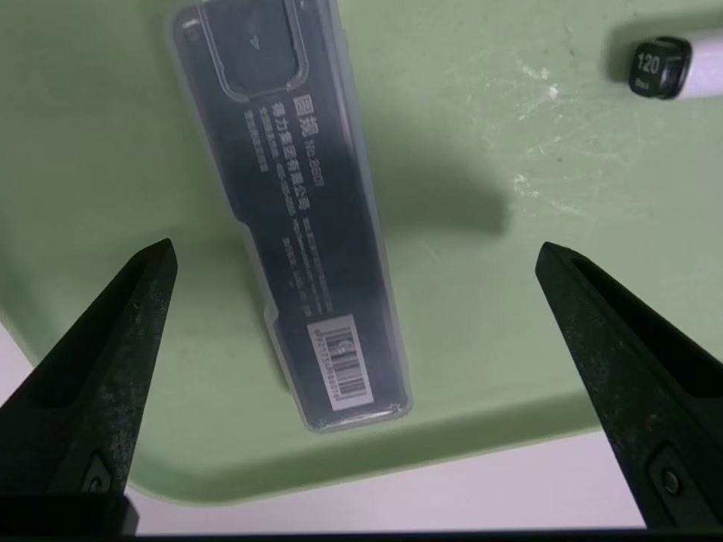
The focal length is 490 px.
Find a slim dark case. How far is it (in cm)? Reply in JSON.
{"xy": [306, 248], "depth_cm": 12.1}
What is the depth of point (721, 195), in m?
0.137
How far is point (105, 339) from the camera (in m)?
0.087
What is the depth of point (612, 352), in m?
0.092
